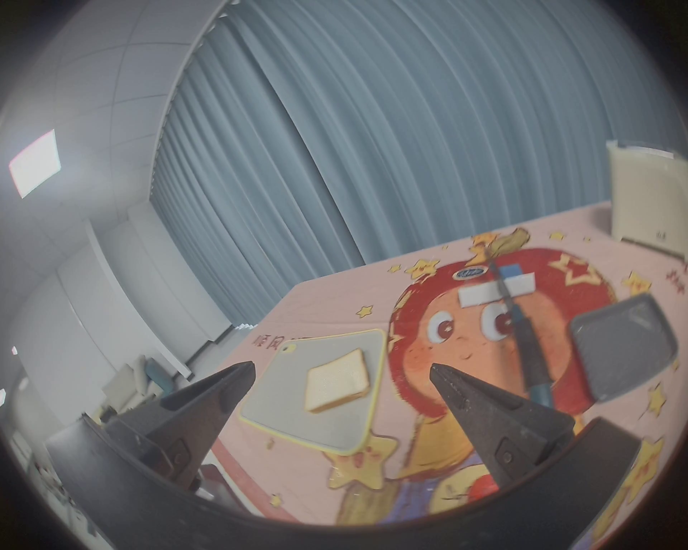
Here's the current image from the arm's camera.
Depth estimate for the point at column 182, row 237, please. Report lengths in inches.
I'd say 86.2 inches.
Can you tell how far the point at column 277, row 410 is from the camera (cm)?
Its depth is about 24.5 centimeters.
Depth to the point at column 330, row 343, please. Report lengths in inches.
That's 13.5 inches.
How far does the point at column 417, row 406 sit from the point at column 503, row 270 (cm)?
Somewhere around 26.6 centimeters.
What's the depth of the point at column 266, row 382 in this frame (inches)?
Somewhere near 12.5 inches.
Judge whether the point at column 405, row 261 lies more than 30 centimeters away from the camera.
yes
